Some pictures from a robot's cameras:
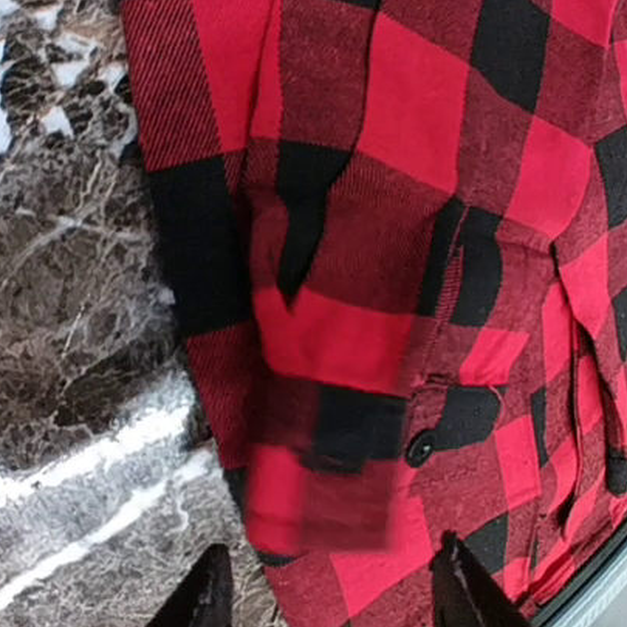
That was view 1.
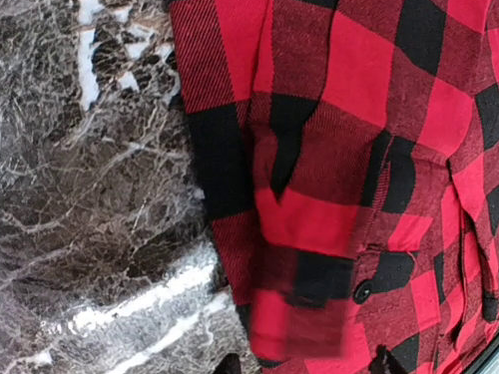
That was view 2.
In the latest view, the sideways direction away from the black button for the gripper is left.
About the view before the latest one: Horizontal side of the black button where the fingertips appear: left
